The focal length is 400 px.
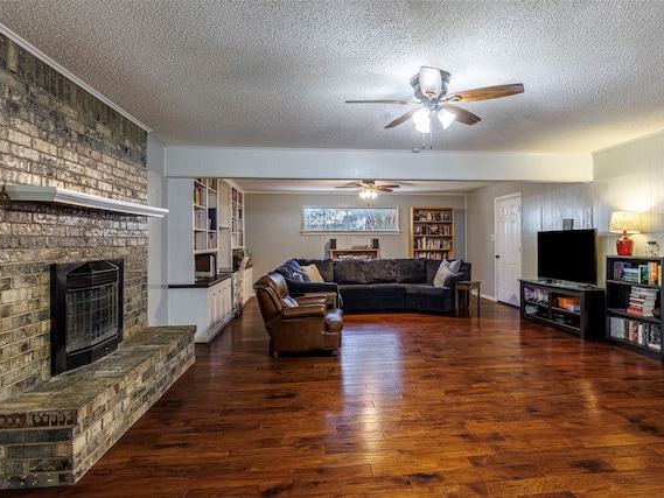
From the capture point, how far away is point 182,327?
397cm

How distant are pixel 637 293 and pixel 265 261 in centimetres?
681

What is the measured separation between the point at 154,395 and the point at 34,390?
2.83ft

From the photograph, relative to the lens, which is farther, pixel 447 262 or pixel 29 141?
pixel 447 262

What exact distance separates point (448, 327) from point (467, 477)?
3684 millimetres

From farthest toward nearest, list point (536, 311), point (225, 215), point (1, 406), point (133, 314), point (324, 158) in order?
1. point (225, 215)
2. point (536, 311)
3. point (324, 158)
4. point (133, 314)
5. point (1, 406)

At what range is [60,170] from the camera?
8.88 ft

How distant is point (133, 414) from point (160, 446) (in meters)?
0.43

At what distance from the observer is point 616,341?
457 cm

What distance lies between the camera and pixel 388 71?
8.77 ft

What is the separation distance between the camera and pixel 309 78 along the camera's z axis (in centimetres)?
281

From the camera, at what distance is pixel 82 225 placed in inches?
114

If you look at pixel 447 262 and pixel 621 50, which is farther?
pixel 447 262

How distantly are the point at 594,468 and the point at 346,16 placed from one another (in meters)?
2.73

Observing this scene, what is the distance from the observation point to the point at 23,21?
212 centimetres

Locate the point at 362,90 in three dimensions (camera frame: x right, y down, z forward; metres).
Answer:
(0.23, -1.20, 3.01)

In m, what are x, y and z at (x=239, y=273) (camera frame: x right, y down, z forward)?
(-1.61, 0.43, 7.03)

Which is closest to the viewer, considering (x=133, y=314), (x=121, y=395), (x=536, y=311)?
(x=121, y=395)

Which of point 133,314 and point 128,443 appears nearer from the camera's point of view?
point 128,443

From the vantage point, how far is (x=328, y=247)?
30.0 feet

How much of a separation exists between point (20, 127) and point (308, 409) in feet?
8.41

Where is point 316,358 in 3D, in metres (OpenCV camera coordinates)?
(-0.16, 1.15, 4.19)

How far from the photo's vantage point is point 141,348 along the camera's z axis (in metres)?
3.26
